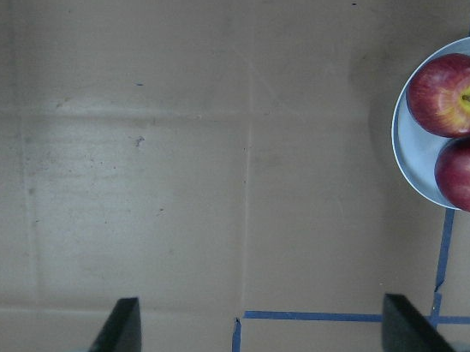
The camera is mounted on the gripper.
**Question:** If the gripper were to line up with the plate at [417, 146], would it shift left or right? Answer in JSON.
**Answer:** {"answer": "right"}

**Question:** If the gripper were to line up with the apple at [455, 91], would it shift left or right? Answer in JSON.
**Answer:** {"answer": "right"}

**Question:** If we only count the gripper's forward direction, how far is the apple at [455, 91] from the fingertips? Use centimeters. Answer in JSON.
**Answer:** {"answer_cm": 21.1}

